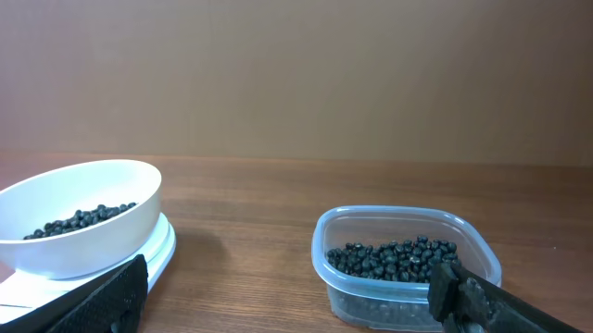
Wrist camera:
Input: Is the separation between the bowl located at <112, 183> and the tool tip below 300 mm?
Output: no
Input: What's the sideways correction so the jaws line up with the scale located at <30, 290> (mm)?
Output: left by 262 mm
Input: Tool tip moves 74 mm along its heading. Still short of the scale afterwards?
Output: yes
Input: What's the vertical misalignment between the gripper heading and the scale, seen in the wrist cam (mm)?
Output: down by 165 mm
